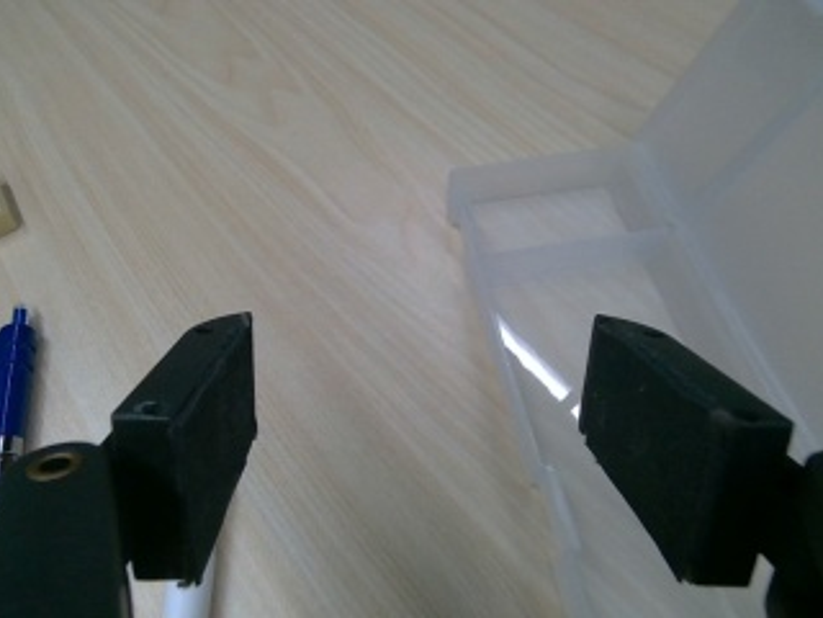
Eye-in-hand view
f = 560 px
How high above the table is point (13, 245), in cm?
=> 0.0 centimeters
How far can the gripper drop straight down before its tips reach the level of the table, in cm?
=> 7.8 centimeters
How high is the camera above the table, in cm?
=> 17.8 centimeters
